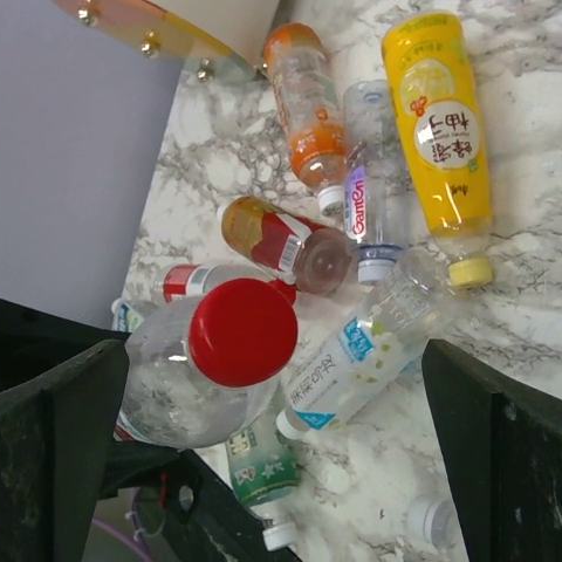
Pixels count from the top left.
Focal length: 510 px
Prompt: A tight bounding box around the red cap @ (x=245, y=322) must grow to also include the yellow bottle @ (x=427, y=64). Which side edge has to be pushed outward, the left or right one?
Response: Right

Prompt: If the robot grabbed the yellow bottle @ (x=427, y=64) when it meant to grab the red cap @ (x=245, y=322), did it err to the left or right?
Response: Right

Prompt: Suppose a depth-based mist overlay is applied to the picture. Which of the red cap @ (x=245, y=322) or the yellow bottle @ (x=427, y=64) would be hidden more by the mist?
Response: The yellow bottle

